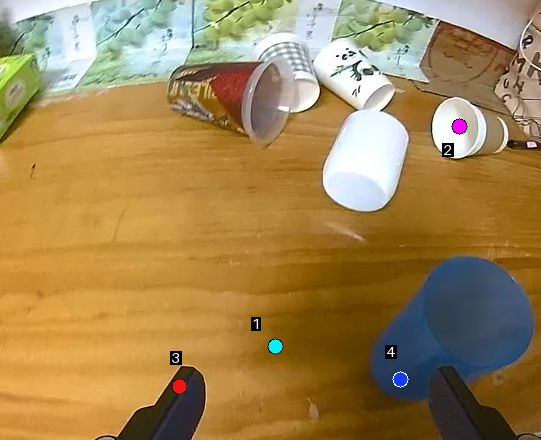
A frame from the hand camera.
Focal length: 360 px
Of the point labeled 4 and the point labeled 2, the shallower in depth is the point labeled 4.
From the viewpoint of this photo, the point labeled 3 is 96 millimeters away.
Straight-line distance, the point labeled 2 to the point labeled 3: 392 millimeters.
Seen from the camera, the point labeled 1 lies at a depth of 231 millimeters.
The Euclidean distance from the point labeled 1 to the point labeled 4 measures 87 millimeters.
